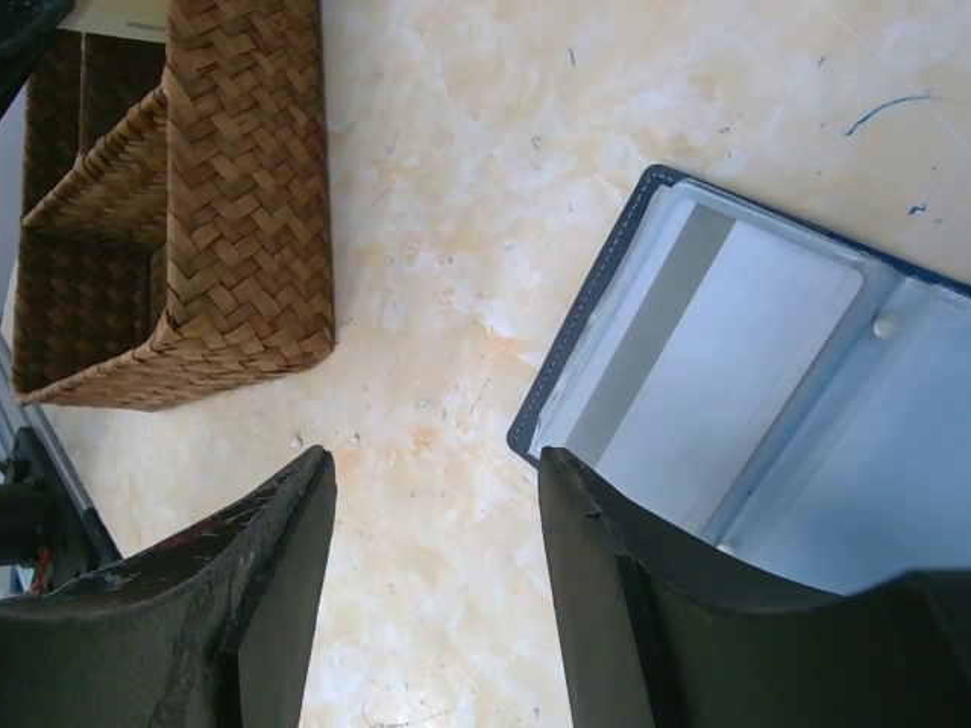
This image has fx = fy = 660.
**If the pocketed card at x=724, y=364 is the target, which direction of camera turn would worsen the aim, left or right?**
Left.

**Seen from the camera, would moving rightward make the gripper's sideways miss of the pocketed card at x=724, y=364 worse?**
No.

